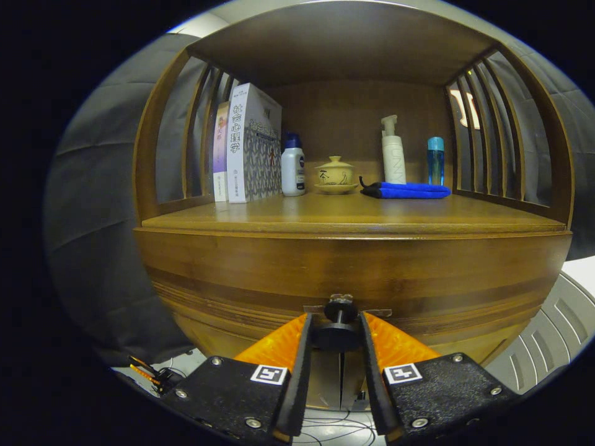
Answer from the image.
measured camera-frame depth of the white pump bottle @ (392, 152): 34 cm
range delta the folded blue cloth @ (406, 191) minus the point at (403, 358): 21 cm
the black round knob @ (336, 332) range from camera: 12 cm
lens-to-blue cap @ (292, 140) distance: 35 cm
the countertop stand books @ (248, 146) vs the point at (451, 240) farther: the countertop stand books @ (248, 146)
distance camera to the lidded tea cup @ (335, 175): 35 cm
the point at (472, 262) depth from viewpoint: 12 cm
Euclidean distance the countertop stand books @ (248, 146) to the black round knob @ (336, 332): 32 cm
